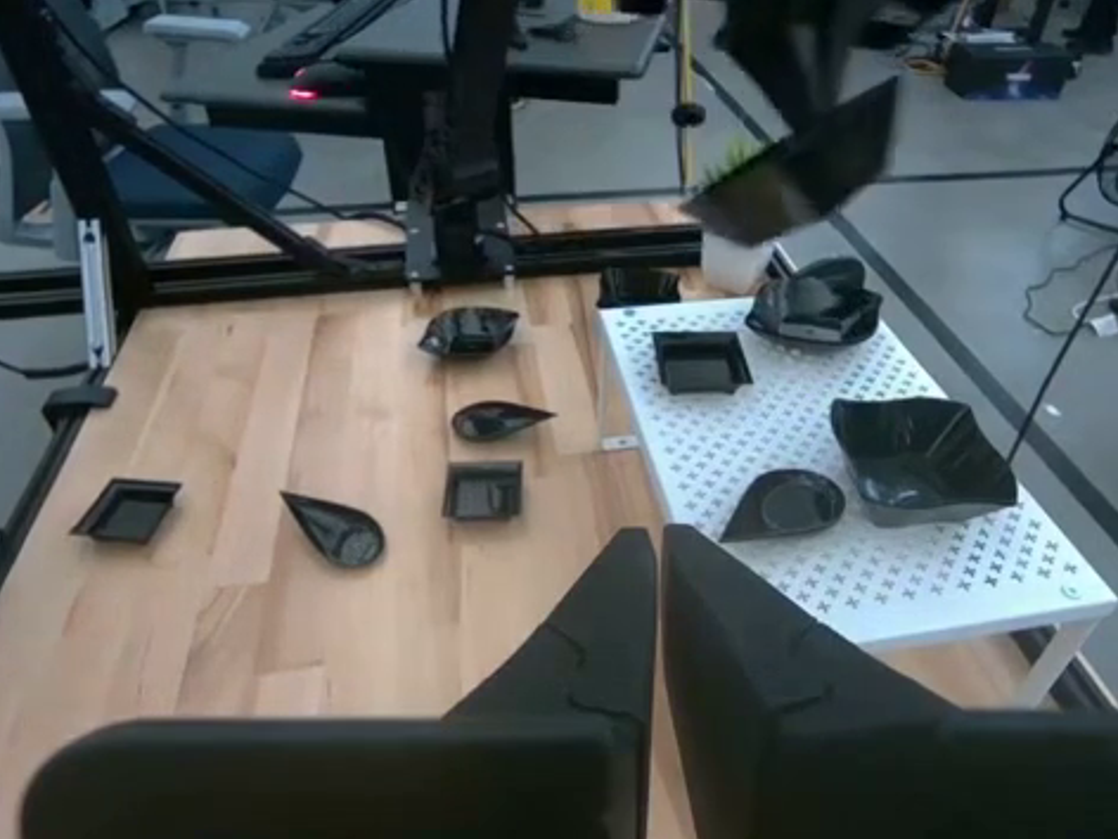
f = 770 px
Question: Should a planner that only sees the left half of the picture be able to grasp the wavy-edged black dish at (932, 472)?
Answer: No.

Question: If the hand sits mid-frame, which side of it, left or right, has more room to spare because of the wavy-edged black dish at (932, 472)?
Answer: Left.

